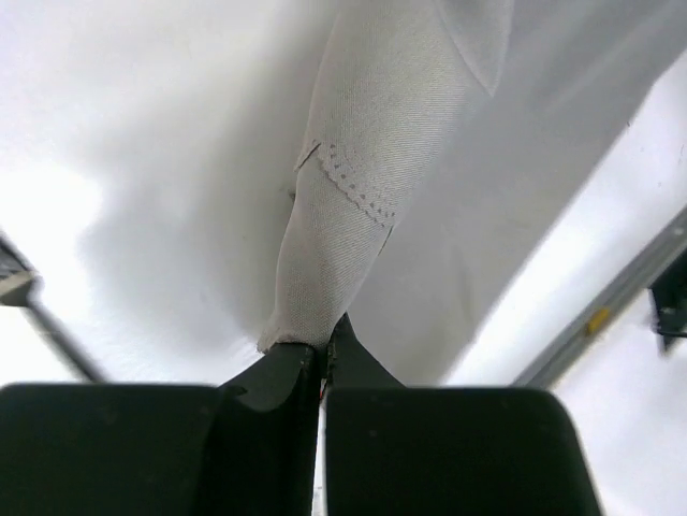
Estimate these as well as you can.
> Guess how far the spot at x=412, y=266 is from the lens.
0.357 m
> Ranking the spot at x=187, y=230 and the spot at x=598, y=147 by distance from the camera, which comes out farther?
The spot at x=598, y=147
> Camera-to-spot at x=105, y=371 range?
0.275 m
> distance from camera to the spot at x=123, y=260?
0.271 m
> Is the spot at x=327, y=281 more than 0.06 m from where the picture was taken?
Yes
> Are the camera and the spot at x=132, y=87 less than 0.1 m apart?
No
